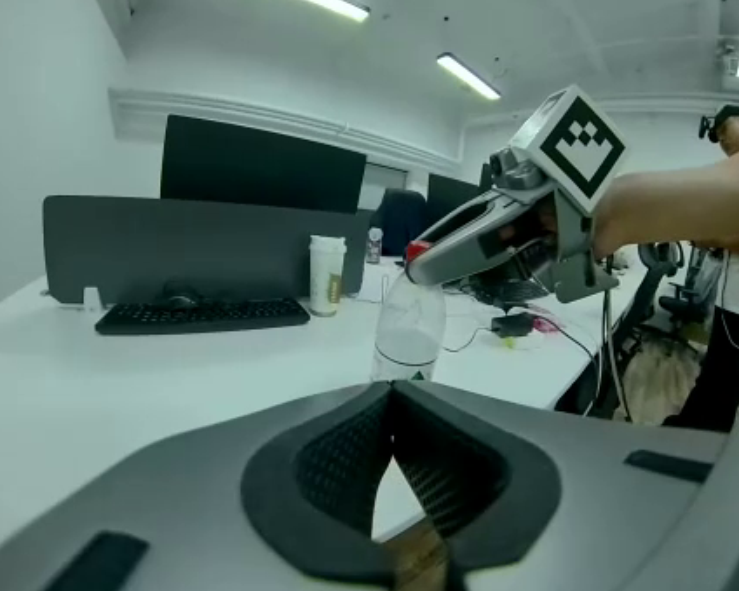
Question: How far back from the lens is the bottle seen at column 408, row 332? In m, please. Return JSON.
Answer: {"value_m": 0.249}

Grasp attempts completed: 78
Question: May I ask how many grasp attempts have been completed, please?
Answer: 78 grasp attempts

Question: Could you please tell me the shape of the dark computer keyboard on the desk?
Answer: Long and rectangular

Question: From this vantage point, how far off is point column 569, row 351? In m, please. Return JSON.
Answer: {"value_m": 0.554}

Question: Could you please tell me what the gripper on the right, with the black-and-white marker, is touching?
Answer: The red cap of a clear bottle

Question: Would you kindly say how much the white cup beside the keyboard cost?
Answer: The photo can't tell me that.

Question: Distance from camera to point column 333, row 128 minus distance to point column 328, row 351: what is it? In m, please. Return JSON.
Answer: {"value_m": 2.421}

